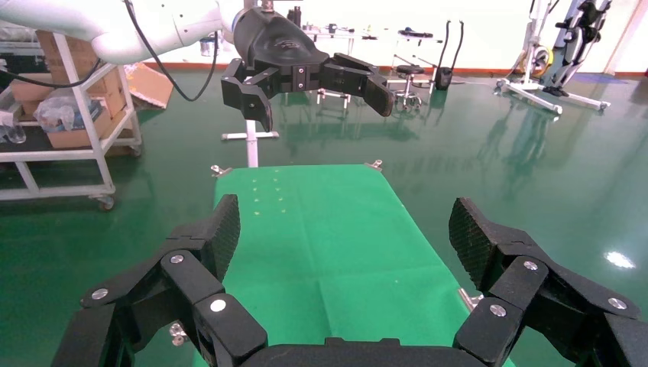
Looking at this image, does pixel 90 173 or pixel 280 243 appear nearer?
pixel 280 243

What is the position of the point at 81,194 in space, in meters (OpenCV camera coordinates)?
(-1.069, 0.032, 1.442)

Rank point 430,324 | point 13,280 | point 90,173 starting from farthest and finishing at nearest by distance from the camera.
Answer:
1. point 90,173
2. point 13,280
3. point 430,324

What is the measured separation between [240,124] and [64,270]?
1.274 metres

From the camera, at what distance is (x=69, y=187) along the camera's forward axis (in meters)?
1.447

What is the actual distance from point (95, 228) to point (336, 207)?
1020mm

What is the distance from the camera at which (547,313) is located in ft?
0.312

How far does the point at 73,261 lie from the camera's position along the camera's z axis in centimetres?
119.5

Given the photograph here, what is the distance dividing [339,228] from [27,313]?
3.267 ft

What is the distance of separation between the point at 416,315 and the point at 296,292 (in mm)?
266

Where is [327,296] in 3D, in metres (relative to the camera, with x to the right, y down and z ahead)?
(0.003, 0.246, 0.753)

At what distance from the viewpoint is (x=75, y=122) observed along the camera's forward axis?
1.292 m

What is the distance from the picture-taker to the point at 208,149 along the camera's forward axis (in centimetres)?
189.0

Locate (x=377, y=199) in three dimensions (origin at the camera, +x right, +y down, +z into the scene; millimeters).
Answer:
(164, 38, 1062)

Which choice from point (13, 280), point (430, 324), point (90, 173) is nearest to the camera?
point (430, 324)

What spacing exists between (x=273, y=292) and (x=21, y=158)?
1229 millimetres

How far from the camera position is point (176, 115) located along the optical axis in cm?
228.3

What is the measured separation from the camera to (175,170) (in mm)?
1706

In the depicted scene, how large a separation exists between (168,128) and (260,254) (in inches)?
63.11

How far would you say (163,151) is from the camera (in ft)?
6.139

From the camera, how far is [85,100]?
126.8cm

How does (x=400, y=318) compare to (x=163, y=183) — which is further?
(x=163, y=183)

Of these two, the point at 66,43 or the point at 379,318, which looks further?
the point at 66,43
